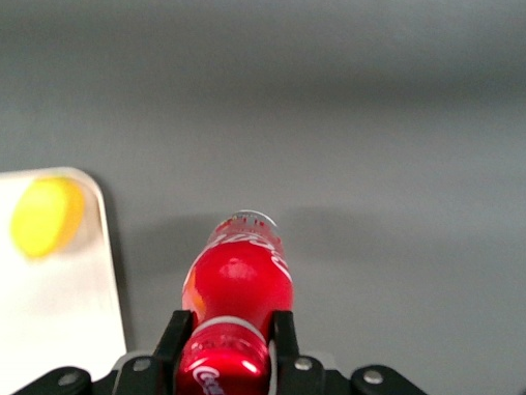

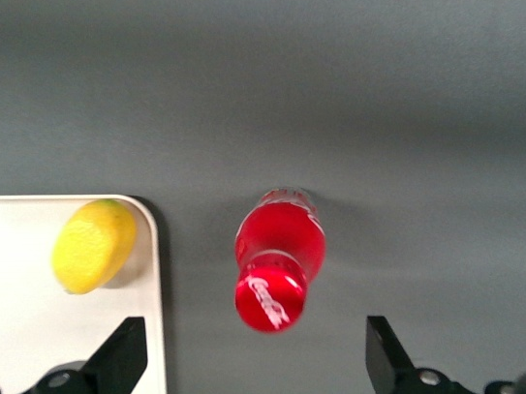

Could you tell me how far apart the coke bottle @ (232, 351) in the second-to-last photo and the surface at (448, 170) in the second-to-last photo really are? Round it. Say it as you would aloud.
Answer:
Thirty-six centimetres.
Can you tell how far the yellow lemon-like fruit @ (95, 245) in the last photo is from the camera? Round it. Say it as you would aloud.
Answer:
Twenty-seven centimetres.
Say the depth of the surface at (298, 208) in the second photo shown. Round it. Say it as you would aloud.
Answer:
Twenty centimetres.
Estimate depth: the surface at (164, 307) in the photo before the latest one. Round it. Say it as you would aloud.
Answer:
Forty-one centimetres.
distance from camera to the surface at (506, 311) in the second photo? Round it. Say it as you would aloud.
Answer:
Thirty-one centimetres.
